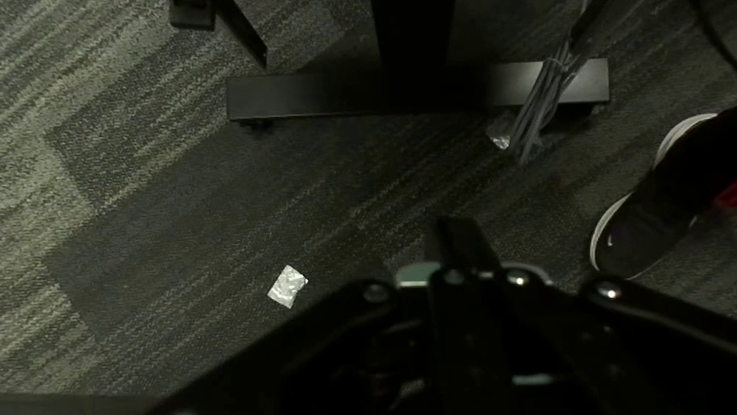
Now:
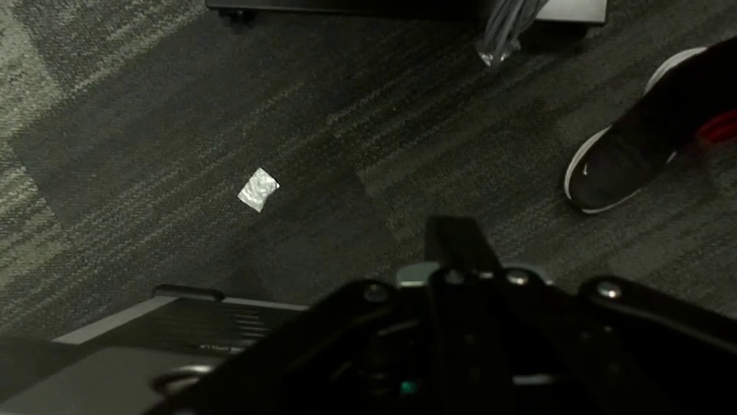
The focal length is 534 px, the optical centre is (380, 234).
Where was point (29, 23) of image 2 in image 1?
[60, 147]
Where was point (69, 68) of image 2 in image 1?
[99, 186]
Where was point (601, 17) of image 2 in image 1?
[606, 96]
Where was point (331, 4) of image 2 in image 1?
[347, 107]
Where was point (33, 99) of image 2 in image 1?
[65, 218]
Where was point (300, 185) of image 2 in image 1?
[329, 278]
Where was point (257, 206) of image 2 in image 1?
[288, 303]
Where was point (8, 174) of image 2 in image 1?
[42, 292]
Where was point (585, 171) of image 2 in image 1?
[609, 242]
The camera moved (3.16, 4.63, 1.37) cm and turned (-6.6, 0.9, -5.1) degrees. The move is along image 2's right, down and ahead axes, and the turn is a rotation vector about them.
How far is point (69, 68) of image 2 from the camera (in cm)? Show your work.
In image 1: (99, 186)
Lens distortion: small
Without the rotation = (99, 186) rotated by (6.6, -0.9, 5.1) degrees = (91, 96)
Disparity in y = 96 - 68 = 28 px
Pixels from centre = 96 - 234 = -138 px
Depth = (focal length · move down - pixels from centre · move ahead) / disparity = (534 · 4.63 - (-138) · 1.37) / 28 = (2472.42 - (-189.06)) / 28 = 2661.48 / 28 = 95.1 cm
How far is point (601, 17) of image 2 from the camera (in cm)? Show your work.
In image 1: (606, 96)
Lens distortion: small
Without the rotation = (606, 96) rotated by (6.6, -0.9, 5.1) degrees = (618, 51)
Disparity in y = 51 - 17 = 34 px
Pixels from centre = 51 - 234 = -183 px
Depth = (focal length · move down - pixels from centre · move ahead) / disparity = (534 · 4.63 - (-183) · 1.37) / 34 = (2472.42 - (-250.71)) / 34 = 2723.13 / 34 = 80.1 cm
